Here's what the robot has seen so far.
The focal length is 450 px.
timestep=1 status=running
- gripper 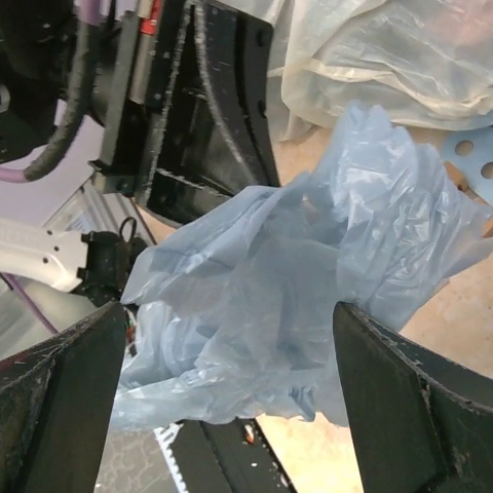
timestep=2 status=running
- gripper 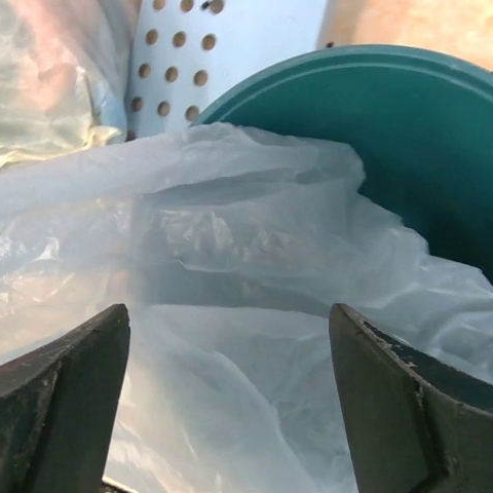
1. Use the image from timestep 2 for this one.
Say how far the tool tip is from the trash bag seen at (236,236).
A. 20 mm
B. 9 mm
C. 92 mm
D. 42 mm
C
